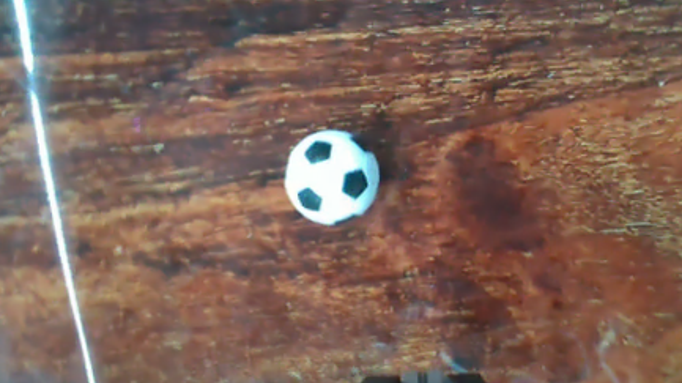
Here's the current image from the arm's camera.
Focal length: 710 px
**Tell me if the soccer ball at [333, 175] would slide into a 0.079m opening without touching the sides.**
Yes

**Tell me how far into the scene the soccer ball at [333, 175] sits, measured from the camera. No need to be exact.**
Around 25cm

